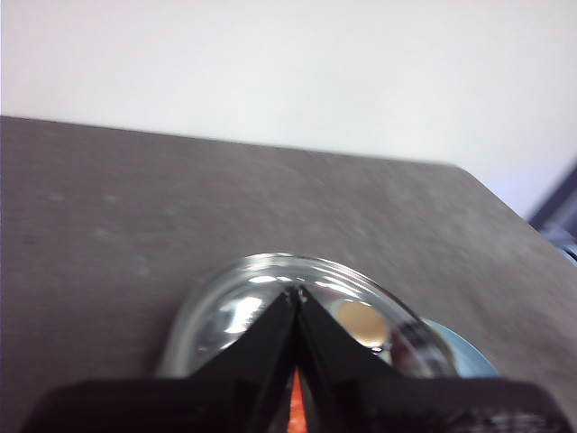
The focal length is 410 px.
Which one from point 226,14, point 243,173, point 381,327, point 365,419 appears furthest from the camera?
point 243,173

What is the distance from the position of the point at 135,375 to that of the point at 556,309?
721mm

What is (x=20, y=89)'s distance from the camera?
0.628m

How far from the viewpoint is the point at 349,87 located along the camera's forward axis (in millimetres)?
857

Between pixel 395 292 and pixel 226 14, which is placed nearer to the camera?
pixel 395 292

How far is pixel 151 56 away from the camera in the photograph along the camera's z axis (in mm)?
672

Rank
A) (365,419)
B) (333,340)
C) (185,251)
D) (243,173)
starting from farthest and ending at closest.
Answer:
(243,173)
(185,251)
(333,340)
(365,419)

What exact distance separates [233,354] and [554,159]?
4.716 feet

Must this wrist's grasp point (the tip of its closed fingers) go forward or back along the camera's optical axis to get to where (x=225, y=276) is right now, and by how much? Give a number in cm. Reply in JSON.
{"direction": "forward", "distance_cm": 21.9}

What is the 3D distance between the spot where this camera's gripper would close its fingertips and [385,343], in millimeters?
170

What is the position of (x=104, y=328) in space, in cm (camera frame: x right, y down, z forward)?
(-19.6, 11.4, 42.1)

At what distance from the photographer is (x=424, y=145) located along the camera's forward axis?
1.048 meters

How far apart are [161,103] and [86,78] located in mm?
123

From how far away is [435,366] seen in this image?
1.155 feet

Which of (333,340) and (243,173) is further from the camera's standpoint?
(243,173)

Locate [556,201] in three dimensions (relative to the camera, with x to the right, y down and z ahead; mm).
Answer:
(910, -54, 1433)

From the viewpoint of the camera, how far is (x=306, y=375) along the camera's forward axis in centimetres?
10.2

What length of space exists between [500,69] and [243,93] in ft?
2.016

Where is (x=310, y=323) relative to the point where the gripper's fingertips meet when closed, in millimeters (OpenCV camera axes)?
(3, -3, -21)

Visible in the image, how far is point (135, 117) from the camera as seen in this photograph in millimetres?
730

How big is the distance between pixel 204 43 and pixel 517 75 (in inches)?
29.53

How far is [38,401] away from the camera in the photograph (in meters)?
0.348

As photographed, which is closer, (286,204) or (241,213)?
(241,213)

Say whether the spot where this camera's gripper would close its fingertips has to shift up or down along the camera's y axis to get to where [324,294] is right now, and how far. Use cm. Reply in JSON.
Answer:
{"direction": "down", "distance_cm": 4.3}

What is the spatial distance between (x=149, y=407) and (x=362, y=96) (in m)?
0.892

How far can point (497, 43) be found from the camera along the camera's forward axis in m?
0.909

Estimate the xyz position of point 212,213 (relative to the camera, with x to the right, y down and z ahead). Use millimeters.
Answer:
(-127, -6, 627)
